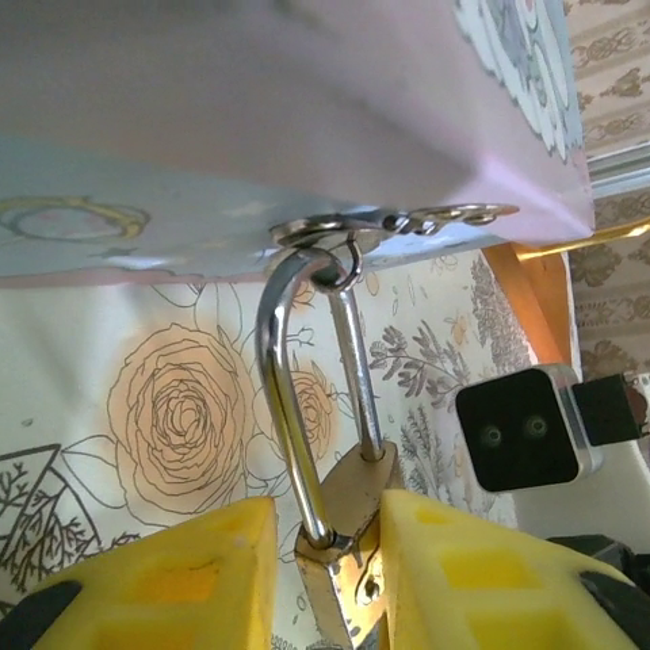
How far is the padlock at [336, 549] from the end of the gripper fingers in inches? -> 0.2
